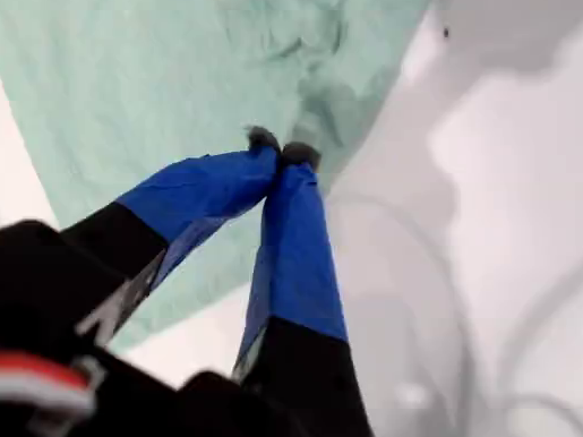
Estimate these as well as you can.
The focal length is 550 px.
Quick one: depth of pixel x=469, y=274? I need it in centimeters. Approx. 23.6 centimeters.
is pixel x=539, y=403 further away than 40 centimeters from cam No.
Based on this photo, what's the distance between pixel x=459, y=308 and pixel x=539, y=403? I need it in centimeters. Approx. 4.7 centimeters.
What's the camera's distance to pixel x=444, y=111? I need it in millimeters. Approx. 230 millimeters.
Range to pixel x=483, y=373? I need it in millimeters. Approx. 239 millimeters.
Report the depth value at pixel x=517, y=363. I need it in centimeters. Approx. 23.1 centimeters.
